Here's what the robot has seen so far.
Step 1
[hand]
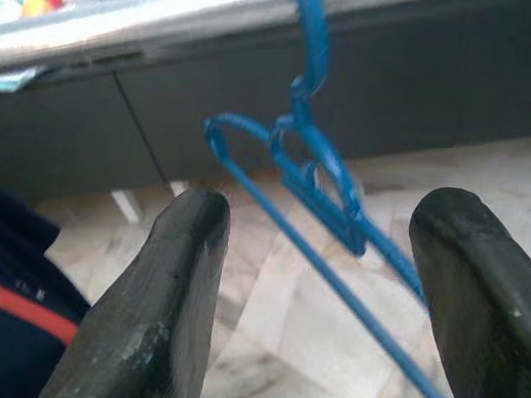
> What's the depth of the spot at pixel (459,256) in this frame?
The camera is 7.4 centimetres from the spot at pixel (459,256).
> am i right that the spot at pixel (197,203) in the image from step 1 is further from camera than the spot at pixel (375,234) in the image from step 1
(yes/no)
no
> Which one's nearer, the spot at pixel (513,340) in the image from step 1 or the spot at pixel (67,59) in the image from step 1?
The spot at pixel (513,340) in the image from step 1 is closer to the camera.
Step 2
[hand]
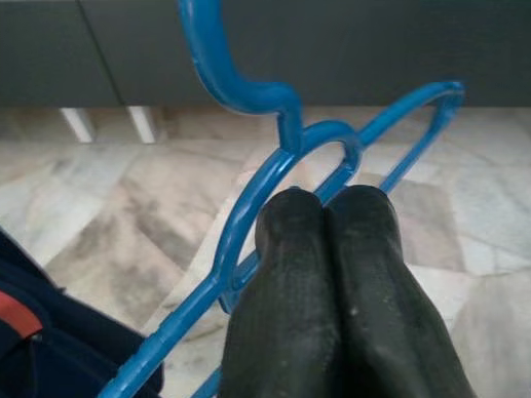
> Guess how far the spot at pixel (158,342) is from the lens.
Estimated at 11.6 centimetres.
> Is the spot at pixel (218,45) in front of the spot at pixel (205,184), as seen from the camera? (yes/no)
yes
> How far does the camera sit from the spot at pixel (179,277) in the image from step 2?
I'd say 81.9 centimetres.
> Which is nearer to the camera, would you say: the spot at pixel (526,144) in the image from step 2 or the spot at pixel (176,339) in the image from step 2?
That would be the spot at pixel (176,339) in the image from step 2.
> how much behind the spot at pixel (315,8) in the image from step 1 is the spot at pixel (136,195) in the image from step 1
It's 99.7 centimetres deeper.
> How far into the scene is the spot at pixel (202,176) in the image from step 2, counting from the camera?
I'd estimate 94.2 centimetres.
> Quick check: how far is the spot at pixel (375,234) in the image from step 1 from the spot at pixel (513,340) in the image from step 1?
About 9.6 centimetres apart.
